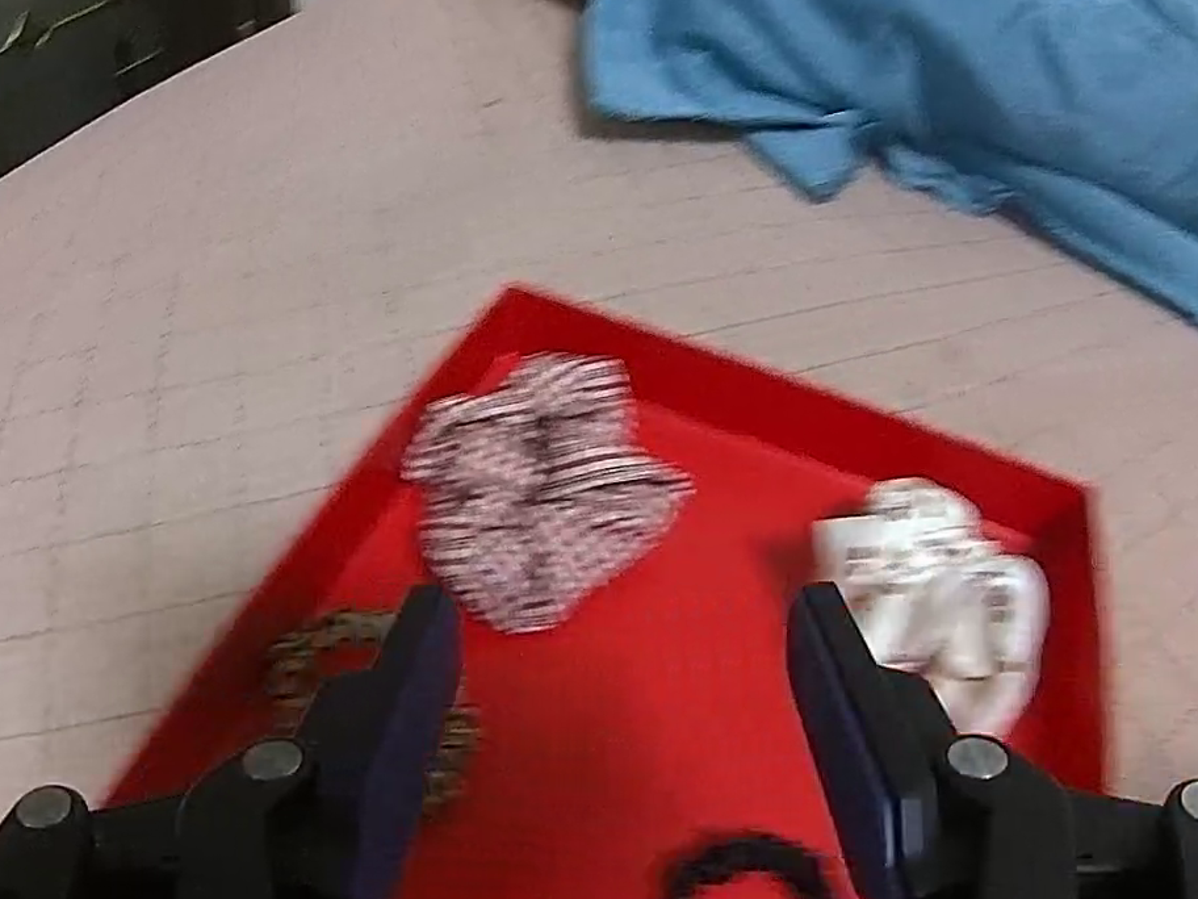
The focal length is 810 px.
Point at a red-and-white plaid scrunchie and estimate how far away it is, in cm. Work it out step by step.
Location: (544, 493)
Edge pixels: (481, 394), (596, 589)
Size in pixels = √((596 − 481)² + (589 − 394)²) = 226 px
Real size ≈ 7.1 cm
Depth = focal length × real size ÷ size in pixels = 810 × 7.1 ÷ 226 = 25.4 cm
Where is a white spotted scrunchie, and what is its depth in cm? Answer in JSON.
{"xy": [938, 592], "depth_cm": 20.2}
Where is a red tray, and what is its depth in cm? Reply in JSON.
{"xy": [899, 434], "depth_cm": 27.8}
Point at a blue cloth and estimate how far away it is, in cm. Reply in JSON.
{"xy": [1135, 66], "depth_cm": 42.3}
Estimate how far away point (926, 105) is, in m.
0.497
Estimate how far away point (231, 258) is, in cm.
35.2
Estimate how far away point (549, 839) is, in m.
0.183
